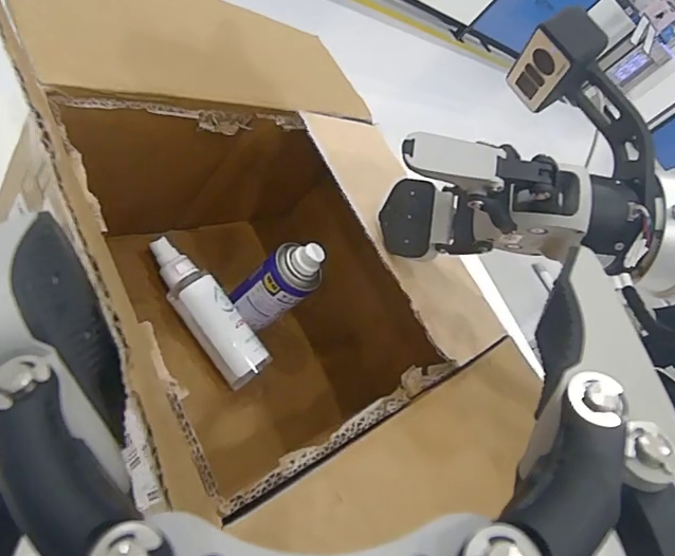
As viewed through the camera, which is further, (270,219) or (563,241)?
(270,219)

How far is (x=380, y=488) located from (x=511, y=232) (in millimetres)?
161

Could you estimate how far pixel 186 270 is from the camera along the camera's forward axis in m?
0.410

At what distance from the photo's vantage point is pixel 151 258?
1.403 ft

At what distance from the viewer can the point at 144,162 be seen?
35.5 cm

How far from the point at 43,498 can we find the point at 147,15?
1.164ft

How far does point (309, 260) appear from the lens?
39.1cm

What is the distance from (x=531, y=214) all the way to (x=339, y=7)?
2.840 m

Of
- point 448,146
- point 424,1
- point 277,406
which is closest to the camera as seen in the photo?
point 448,146

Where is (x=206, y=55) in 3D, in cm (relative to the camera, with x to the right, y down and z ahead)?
(-9.7, -16.5, 35.6)

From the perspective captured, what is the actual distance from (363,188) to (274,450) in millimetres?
223

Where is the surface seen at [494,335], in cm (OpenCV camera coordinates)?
(12.7, 4.6, 42.2)

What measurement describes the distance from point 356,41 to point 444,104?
27.96 inches

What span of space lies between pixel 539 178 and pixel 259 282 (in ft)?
0.735

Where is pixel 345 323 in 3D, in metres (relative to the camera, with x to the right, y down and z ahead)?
(0.008, 0.041, 0.468)

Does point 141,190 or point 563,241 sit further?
point 141,190

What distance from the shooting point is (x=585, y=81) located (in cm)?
30.7

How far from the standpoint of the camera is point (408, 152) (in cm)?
25.1

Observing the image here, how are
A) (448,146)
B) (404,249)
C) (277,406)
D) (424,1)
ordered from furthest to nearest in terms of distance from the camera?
(424,1), (277,406), (404,249), (448,146)

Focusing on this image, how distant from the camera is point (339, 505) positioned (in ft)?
0.854

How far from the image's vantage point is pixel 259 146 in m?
0.402

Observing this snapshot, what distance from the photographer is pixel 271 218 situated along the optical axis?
51.1cm

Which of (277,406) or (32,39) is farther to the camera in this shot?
(277,406)
